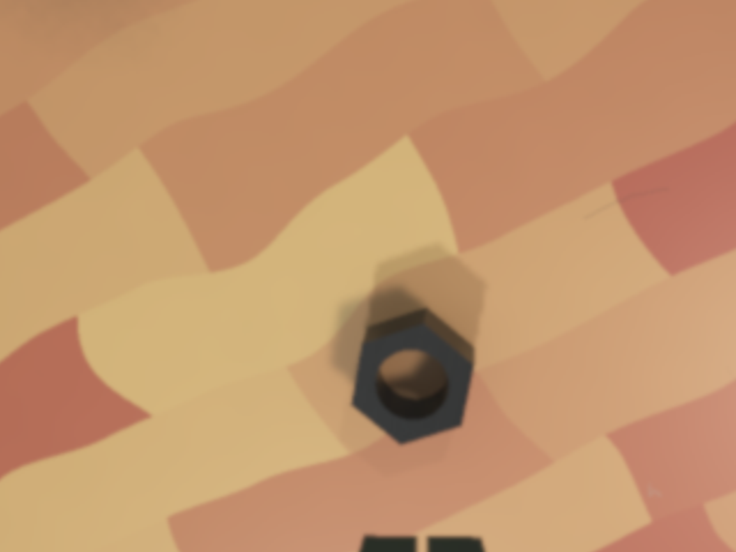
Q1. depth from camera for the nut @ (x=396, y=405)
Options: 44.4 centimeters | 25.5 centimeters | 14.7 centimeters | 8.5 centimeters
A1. 25.5 centimeters

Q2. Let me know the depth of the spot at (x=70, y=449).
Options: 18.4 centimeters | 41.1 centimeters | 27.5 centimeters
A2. 27.5 centimeters

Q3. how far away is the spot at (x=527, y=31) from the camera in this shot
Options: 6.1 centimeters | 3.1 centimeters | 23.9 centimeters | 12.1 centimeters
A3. 23.9 centimeters

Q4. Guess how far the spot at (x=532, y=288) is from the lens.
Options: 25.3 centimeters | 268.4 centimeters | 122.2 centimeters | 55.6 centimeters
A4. 25.3 centimeters

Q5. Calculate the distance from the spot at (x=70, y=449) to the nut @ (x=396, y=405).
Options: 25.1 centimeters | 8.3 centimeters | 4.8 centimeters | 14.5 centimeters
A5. 8.3 centimeters

